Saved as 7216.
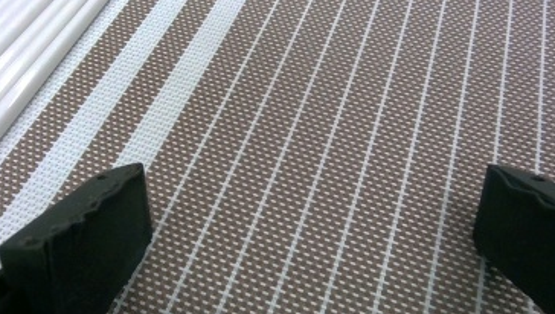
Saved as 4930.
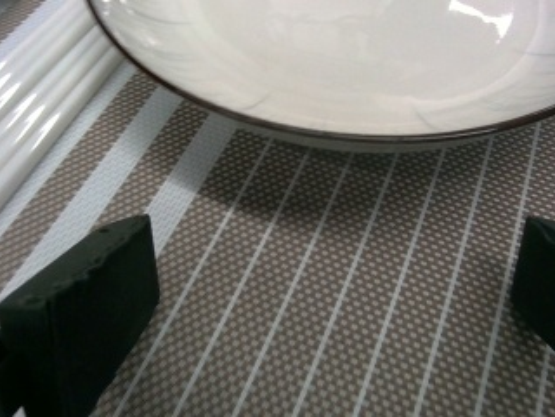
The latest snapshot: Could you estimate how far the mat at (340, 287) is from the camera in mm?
98 mm
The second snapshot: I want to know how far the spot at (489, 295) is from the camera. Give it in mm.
94 mm
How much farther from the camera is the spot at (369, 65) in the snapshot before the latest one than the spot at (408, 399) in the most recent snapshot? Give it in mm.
33 mm
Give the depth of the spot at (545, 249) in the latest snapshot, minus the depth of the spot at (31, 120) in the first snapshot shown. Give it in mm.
-41 mm
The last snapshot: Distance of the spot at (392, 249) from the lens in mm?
101 mm
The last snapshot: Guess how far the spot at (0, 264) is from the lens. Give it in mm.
108 mm
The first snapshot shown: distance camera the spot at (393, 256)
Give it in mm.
91 mm
